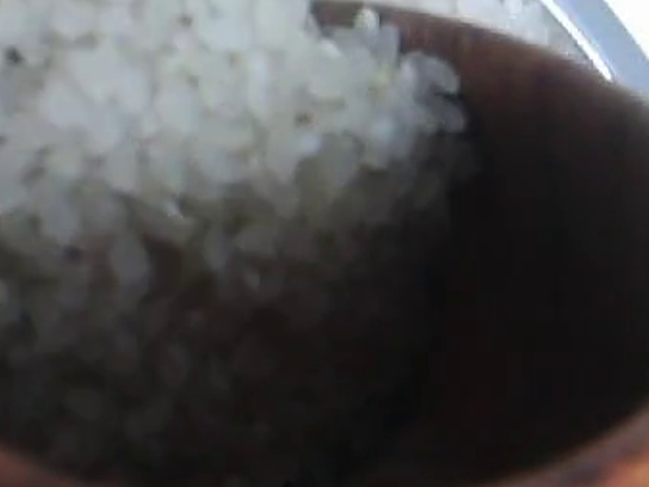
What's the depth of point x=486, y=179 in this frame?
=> 11.1 centimeters
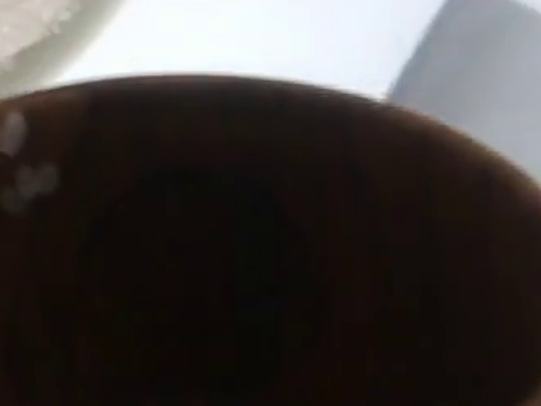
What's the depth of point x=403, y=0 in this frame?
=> 40.1 centimeters
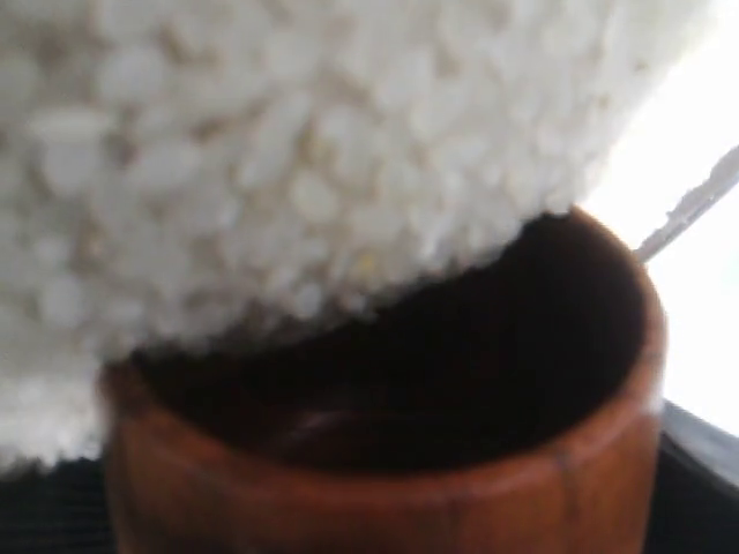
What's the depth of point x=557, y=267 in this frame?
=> 9.9 centimeters
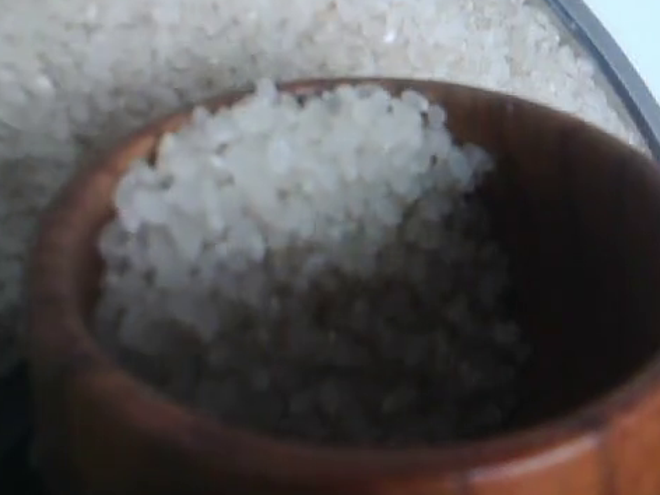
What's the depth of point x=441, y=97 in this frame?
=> 10.7 centimeters
